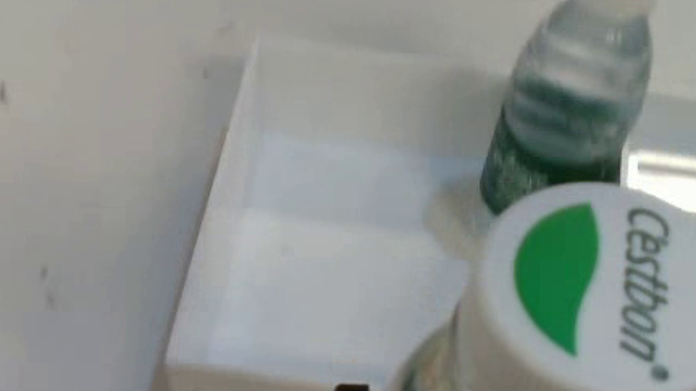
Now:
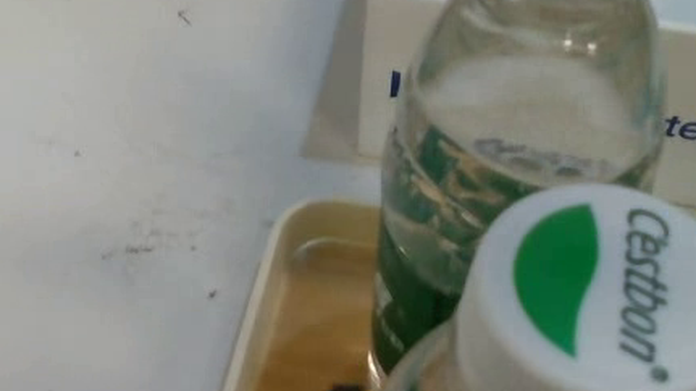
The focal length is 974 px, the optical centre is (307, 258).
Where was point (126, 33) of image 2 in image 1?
[4, 315]
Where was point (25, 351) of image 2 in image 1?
out of view
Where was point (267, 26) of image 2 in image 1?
[117, 305]
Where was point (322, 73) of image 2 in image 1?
[158, 349]
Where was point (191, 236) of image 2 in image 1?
out of view
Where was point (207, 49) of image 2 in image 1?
[68, 329]
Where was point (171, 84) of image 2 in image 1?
[39, 364]
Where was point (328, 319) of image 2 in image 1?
out of view
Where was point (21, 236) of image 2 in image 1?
out of view
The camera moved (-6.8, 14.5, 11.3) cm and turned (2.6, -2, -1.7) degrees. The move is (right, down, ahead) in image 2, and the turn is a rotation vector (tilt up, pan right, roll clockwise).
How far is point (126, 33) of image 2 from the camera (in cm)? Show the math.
In image 1: (4, 315)
Lens distortion: small
Corrected for the turn = (4, 315) rotated by (-2.6, 2, 1.7) degrees = (38, 350)
Disparity in y = 350 - 33 = 317 px
Pixels from centre = 350 - 258 = 92 px
Depth = (focal length · move down - pixels from centre · move ahead) / disparity = (974 · 14.5 - 92 · 11.3) / 317 = (14123 - 1039.6) / 317 = 13083.4 / 317 = 41.3 cm
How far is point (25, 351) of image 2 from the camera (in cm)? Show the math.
In image 1: out of view, so can't triangulate
Depth by eye ≈ 32.9 cm
